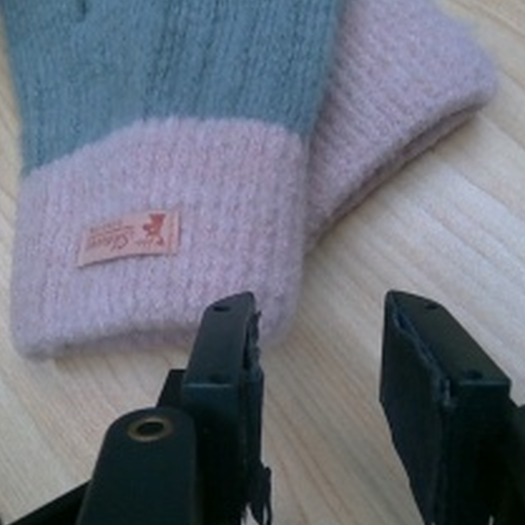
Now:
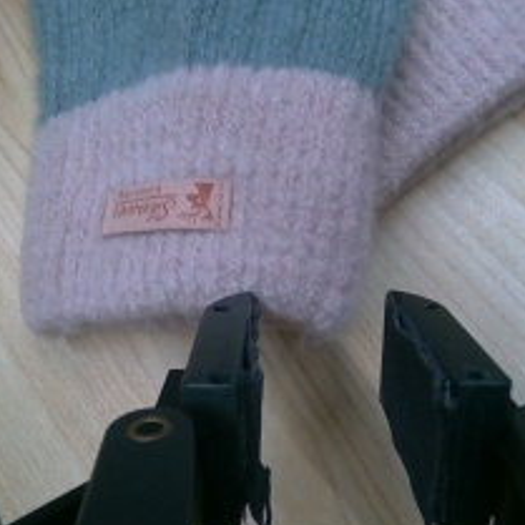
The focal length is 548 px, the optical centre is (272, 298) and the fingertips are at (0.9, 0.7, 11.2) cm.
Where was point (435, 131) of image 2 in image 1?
[359, 166]
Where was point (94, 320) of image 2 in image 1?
[71, 341]
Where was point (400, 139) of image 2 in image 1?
[330, 174]
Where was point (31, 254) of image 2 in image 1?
[18, 288]
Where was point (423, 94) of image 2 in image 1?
[347, 135]
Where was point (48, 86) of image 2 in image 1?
[31, 143]
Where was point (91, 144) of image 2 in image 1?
[68, 190]
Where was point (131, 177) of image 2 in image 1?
[100, 215]
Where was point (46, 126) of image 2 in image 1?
[30, 177]
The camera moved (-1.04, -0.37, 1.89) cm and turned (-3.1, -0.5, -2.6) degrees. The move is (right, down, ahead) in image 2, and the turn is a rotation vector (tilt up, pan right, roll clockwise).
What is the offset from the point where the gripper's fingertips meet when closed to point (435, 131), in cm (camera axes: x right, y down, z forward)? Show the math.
In image 1: (359, 166)
Lens distortion: small
Without the rotation = (359, 166) rotated by (3.1, 0.5, 2.6) degrees = (372, 138)
Shift in x = 372 − 435 = -63 px
Pixels from centre = 372 − 272 = 100 px
Depth = (focal length × move right − pixels from centre × move ahead) ÷ shift = (548 × (-1.04) − 100 × 1.89) ÷ (-63) = (-569.92 − 189) ÷ (-63) = -758.92 ÷ (-63) = 12.0 cm
Right of the camera = (x − centre x) × depth ÷ focal length = (435 − 272) × 12.0 ÷ 548 = 3.6 cm
Down from the camera = (y − centre y) × depth ÷ focal length = (131 − 298) × 12.0 ÷ 548 = -3.7 cm
From the fingertips = (right, down, depth) − fingertips = (3.6, -3.7, 12.0) − (0.9, 0.7, 11.2) = (2.7, -4.4, 0.8) cm
Between the fingers? no
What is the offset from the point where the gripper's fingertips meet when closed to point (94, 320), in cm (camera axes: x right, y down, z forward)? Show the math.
In image 1: (71, 341)
Lens distortion: small
Without the rotation = (71, 341) rotated by (3.1, 0.5, 2.6) degrees = (76, 302)
Shift in x = 76 − 94 = -18 px
Pixels from centre = 76 − 272 = -196 px
Depth = (focal length × move right − pixels from centre × move ahead) ÷ shift = (548 × (-1.04) − (-196) × 1.89) ÷ (-18) = (-569.92 − (-370.44)) ÷ (-18) = -199.48 ÷ (-18) = 11.1 cm
Right of the camera = (x − centre x) × depth ÷ focal length = (94 − 272) × 11.1 ÷ 548 = -3.6 cm
Down from the camera = (y − centre y) × depth ÷ focal length = (320 − 298) × 11.1 ÷ 548 = 0.4 cm
From the fingertips = (right, down, depth) − fingertips = (-3.6, 0.4, 11.1) − (0.9, 0.7, 11.2) = (-4.5, -0.3, -0.1) cm
Between the fingers? maybe
